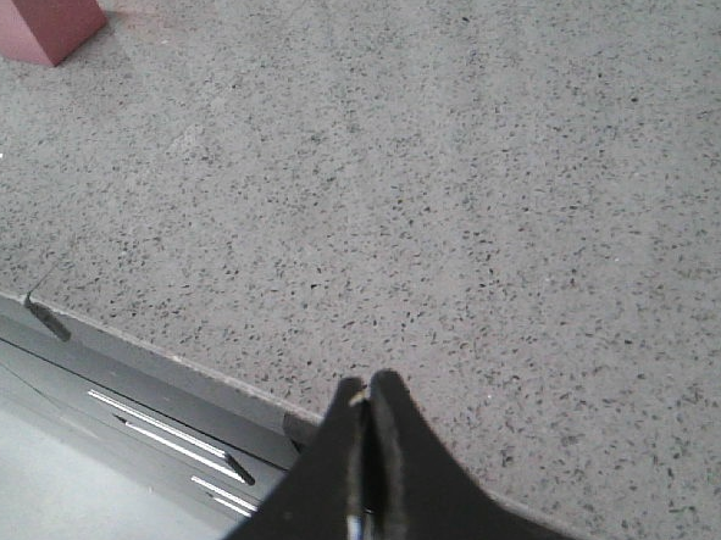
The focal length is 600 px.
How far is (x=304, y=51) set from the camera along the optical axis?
39.3cm

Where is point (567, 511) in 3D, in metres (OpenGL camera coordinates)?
(0.067, -0.078, -0.198)

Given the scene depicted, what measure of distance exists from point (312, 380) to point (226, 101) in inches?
8.19

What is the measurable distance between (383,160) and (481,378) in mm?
135

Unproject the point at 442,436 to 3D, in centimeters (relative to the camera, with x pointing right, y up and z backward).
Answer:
(3.0, -6.1, -22.0)

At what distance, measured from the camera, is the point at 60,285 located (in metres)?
0.302

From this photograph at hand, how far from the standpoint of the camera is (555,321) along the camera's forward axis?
240 millimetres

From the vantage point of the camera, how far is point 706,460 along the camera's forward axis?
20.0 cm

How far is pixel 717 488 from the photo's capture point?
0.637 feet

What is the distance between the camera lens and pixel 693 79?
0.311 meters

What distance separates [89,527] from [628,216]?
3.558 feet

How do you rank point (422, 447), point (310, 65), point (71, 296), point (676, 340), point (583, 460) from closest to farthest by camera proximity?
1. point (422, 447)
2. point (583, 460)
3. point (676, 340)
4. point (71, 296)
5. point (310, 65)

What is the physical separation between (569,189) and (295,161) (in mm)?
143

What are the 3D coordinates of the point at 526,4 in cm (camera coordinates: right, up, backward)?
(10.6, 17.0, -38.1)

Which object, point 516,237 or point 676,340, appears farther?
point 516,237

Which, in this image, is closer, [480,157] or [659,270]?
[659,270]

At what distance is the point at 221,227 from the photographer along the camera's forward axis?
306mm

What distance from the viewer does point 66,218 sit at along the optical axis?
332mm

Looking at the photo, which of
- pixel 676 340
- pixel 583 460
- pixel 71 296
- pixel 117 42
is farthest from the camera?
pixel 117 42

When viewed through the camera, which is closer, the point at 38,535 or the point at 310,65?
the point at 310,65

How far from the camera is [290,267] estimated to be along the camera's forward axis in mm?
282

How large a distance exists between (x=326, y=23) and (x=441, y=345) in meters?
0.266

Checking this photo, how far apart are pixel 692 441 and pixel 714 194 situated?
0.118m
